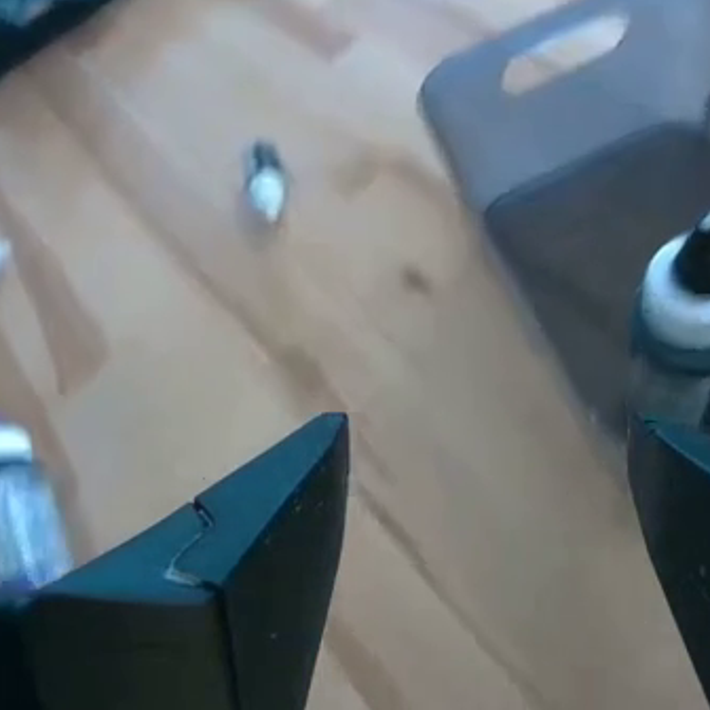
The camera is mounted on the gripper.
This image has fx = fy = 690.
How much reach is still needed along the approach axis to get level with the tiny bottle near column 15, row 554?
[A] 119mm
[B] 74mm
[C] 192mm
[A] 119mm
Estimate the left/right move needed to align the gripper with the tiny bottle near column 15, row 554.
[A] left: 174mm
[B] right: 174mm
[A] left: 174mm
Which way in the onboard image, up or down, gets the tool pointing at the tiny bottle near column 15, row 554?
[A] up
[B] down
[B] down
